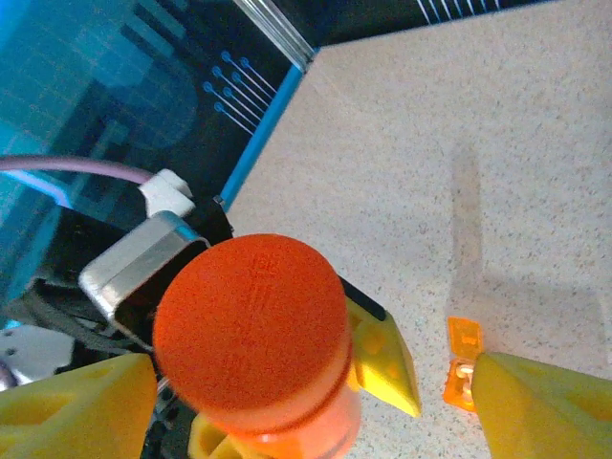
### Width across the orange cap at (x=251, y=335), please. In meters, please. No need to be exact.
About 0.04 meters.

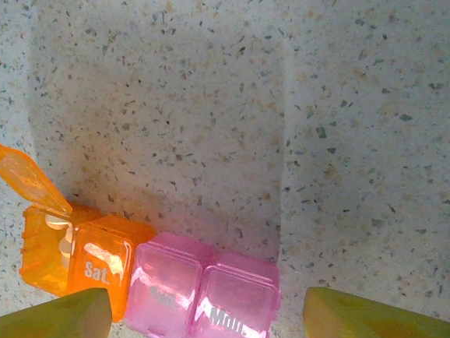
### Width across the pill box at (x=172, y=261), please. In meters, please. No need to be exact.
About 0.03 meters.

